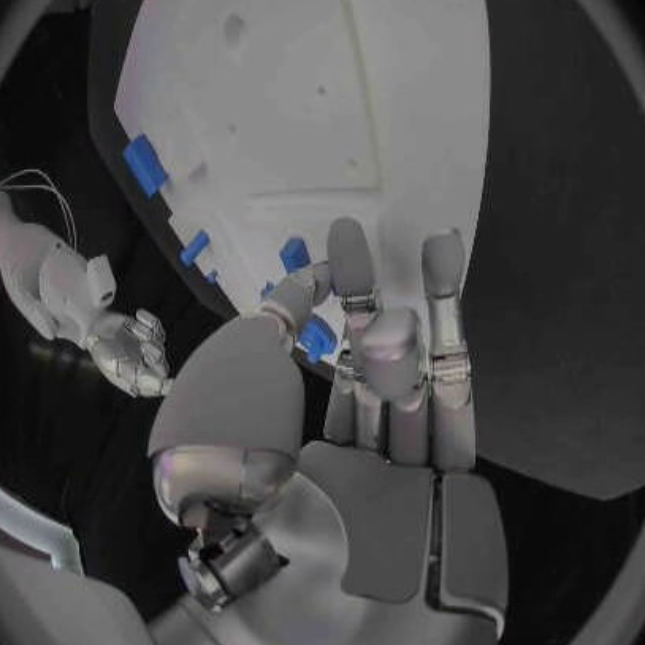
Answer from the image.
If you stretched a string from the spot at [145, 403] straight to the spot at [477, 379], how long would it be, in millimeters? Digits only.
1447

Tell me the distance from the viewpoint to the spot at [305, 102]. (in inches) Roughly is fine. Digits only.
3

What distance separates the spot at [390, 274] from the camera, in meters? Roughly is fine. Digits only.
0.14

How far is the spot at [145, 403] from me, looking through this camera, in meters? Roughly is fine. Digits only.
0.96

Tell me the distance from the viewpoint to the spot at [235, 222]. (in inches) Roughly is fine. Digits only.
8

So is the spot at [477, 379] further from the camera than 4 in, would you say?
Yes

